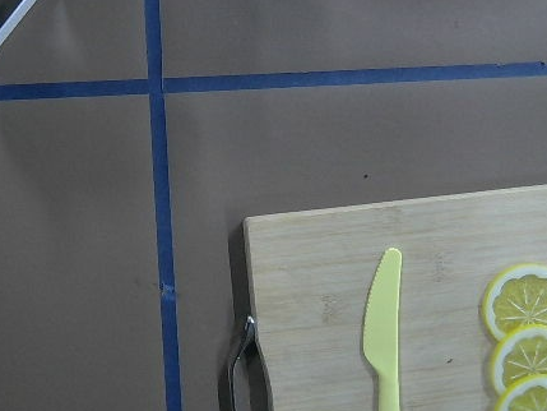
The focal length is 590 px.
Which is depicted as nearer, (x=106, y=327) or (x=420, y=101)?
(x=106, y=327)

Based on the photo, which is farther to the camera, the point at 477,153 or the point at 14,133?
the point at 477,153

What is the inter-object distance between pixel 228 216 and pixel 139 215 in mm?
59

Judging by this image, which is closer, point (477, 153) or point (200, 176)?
point (200, 176)

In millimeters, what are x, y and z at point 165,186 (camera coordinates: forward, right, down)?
(387, -71, -12)

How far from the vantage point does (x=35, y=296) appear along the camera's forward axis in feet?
1.236

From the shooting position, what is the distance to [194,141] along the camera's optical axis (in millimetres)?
389

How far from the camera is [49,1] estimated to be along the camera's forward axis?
373 mm

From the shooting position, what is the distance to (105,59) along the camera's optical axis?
1.243ft

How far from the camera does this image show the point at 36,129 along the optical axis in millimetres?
374

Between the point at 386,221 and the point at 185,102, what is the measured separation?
0.506ft

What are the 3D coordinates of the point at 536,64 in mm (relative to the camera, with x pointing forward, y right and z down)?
(422, 182, -98)

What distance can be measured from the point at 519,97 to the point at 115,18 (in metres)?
0.281

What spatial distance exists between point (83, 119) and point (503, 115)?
0.285 meters

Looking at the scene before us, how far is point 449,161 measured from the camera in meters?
0.415

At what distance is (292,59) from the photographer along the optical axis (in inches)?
15.62

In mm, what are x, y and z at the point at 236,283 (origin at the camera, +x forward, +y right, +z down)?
(396, -25, 52)

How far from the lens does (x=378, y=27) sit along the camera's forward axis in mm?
404

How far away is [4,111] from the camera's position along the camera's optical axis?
37.0 centimetres

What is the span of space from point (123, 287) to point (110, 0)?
0.189 metres

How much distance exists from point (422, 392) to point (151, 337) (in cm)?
18.2
